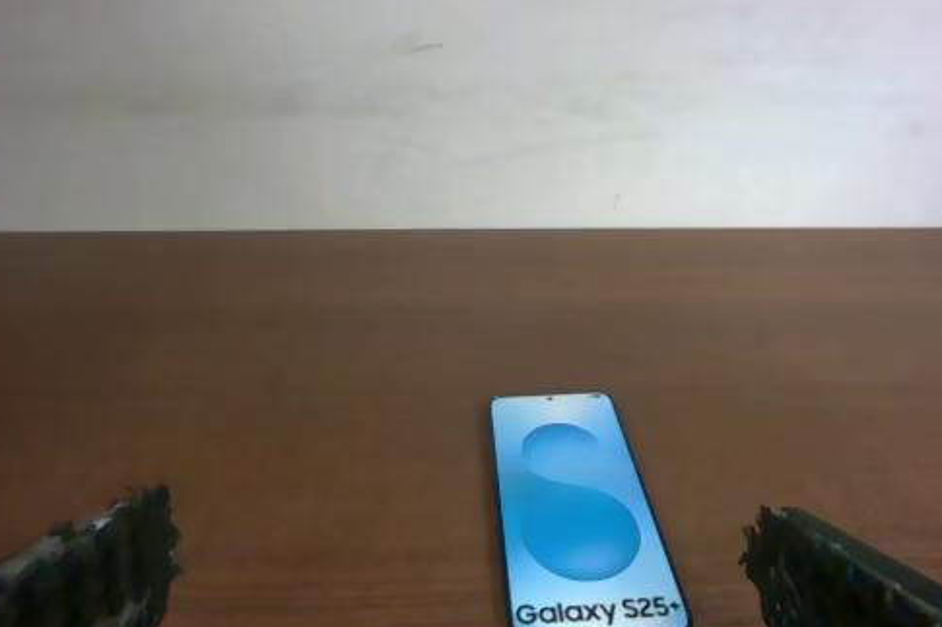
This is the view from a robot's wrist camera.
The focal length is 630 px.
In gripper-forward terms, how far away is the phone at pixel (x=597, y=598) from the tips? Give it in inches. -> 4.7 inches more.
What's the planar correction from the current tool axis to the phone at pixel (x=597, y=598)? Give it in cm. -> The gripper should go 5.3 centimeters to the right and 15.8 centimeters down.
